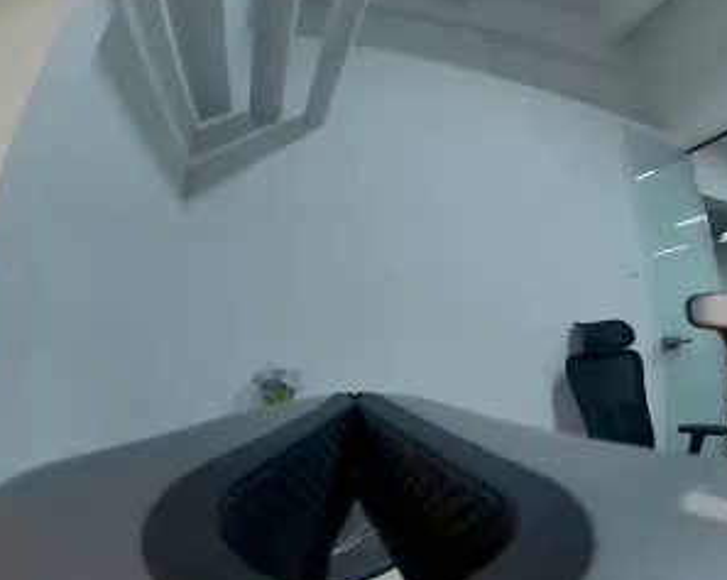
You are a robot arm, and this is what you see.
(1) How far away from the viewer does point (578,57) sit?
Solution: 2.296 metres
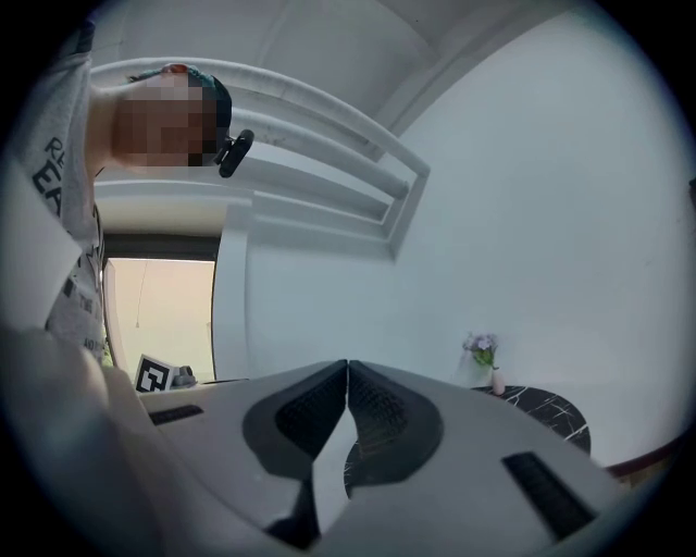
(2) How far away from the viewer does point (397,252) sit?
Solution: 1.142 metres
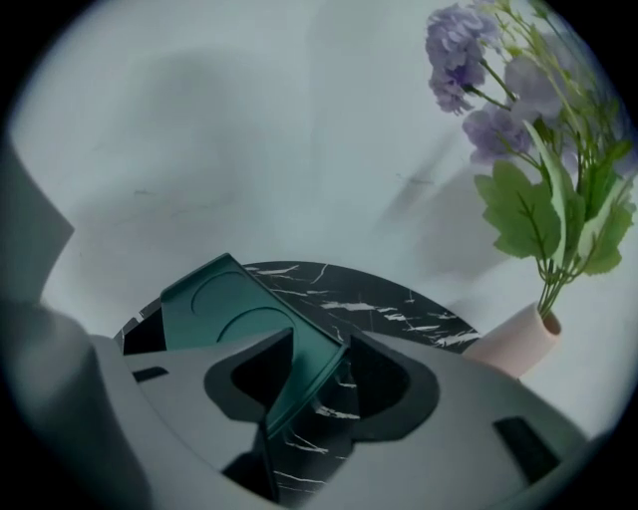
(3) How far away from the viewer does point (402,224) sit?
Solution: 0.218 metres
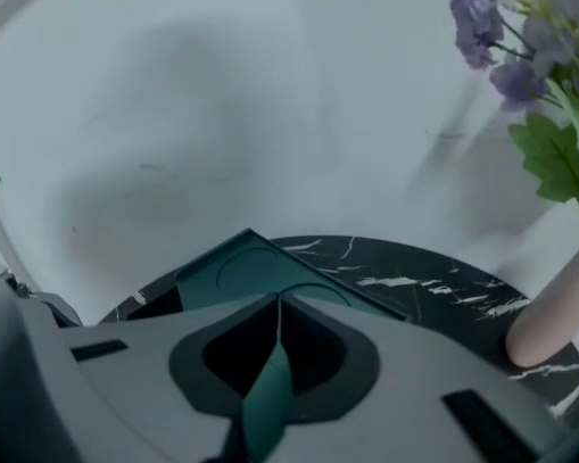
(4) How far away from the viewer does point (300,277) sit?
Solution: 0.183 metres
